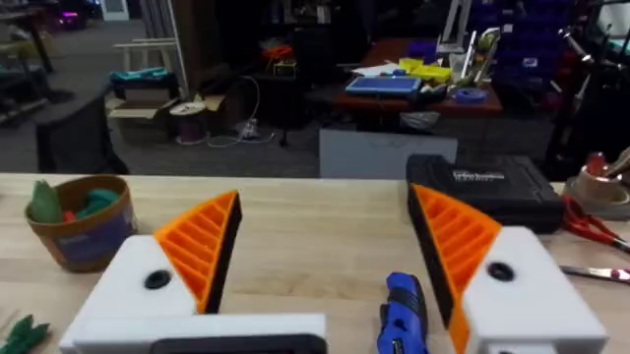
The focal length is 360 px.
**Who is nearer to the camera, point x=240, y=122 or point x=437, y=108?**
point x=437, y=108

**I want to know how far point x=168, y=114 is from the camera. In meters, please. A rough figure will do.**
3.2 m

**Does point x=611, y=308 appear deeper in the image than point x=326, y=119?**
no

